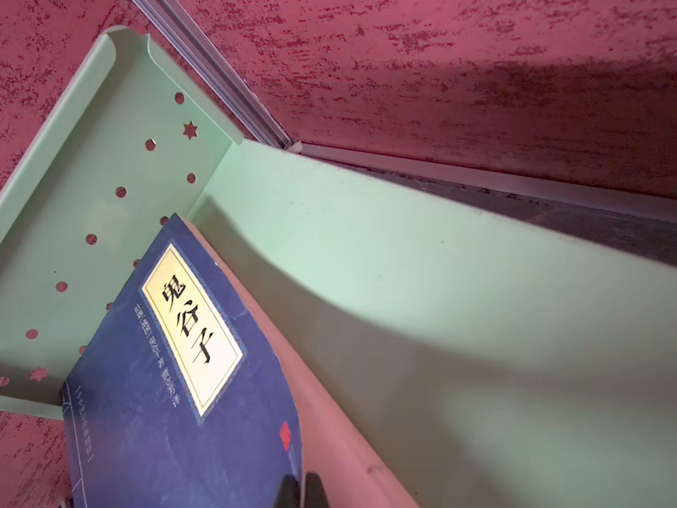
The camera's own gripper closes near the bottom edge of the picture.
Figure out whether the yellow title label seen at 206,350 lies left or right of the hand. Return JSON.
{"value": "left"}
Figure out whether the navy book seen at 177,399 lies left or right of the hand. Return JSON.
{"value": "left"}
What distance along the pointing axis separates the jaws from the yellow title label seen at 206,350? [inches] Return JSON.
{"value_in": 2.6}
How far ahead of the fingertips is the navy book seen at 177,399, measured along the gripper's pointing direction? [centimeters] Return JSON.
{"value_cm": 5.7}
